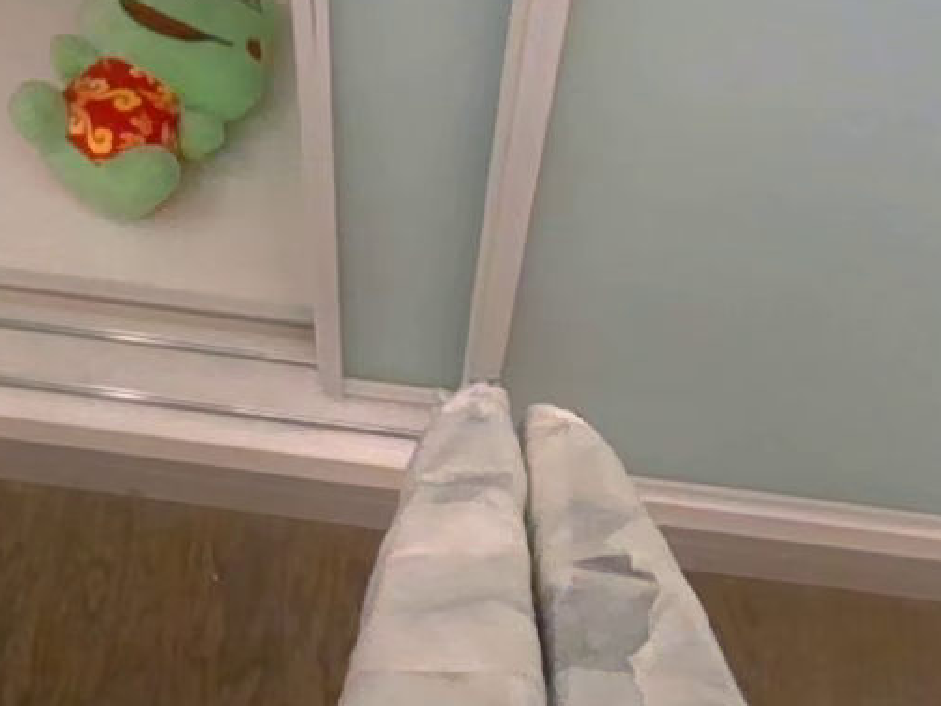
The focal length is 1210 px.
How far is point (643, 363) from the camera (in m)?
0.589
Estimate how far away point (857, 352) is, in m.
0.562
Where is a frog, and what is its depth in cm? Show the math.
Position in the image: (165, 55)
Opposite edges: (77, 17), (226, 138)
Size in pixels = √((226 - 77)² + (138 - 17)²) = 192 px
True size ≈ 12.0 cm
Depth = focal length · true size / size in pixels = 1210 · 12.0 / 192 = 75.6 cm
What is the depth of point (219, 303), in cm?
74.5
